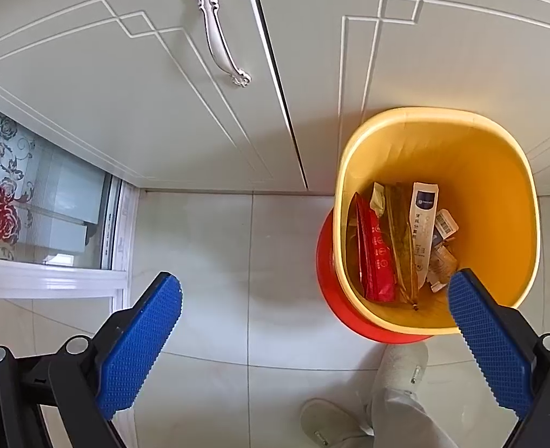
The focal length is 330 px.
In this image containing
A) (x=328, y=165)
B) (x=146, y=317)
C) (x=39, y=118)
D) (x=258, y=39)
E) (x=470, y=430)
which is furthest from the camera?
(x=470, y=430)

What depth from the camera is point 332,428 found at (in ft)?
2.17

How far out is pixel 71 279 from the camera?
620mm

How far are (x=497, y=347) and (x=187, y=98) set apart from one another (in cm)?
33.8

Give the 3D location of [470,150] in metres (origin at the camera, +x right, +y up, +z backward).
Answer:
(0.223, 0.080, -0.325)

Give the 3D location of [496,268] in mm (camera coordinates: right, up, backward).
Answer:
(257, -62, -326)

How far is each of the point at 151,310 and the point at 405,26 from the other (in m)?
0.23

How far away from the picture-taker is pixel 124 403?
2.90 inches

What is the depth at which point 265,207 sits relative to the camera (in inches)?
31.62

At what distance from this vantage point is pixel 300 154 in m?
0.49

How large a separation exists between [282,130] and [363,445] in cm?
66.6

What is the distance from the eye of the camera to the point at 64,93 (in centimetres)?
30.8

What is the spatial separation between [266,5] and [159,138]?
0.31 meters

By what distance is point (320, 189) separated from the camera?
2.344ft

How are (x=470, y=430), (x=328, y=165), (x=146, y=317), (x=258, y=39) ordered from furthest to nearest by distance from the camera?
1. (x=470, y=430)
2. (x=328, y=165)
3. (x=258, y=39)
4. (x=146, y=317)

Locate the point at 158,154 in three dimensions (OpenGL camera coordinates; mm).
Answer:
(-199, 111, -526)

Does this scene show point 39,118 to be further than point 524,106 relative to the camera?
Yes

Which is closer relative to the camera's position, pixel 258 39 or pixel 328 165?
pixel 258 39

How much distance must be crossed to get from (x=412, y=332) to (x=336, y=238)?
11.0 cm

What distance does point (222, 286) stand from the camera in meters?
0.80

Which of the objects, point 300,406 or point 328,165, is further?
point 300,406

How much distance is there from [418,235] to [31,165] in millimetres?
692

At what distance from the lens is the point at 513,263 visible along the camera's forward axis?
0.955ft
